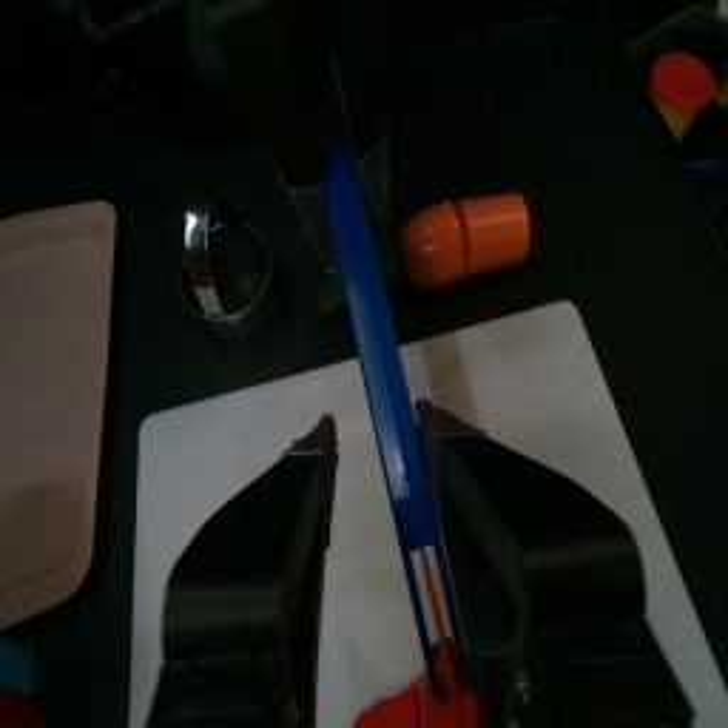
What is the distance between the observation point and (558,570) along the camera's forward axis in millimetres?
72

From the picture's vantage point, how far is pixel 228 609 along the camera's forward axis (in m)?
0.069

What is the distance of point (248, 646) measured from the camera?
6.9cm

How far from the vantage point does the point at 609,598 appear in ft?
0.235

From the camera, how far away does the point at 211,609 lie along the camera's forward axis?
0.228ft
